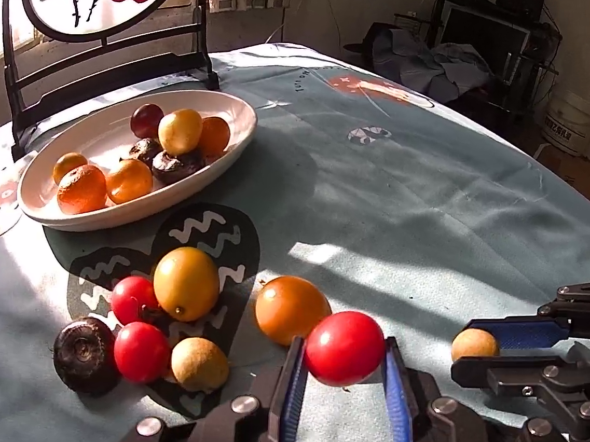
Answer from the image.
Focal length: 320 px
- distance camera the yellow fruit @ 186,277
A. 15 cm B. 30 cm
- A
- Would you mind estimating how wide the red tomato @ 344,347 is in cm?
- 3 cm
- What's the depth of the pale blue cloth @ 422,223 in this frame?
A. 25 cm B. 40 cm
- A
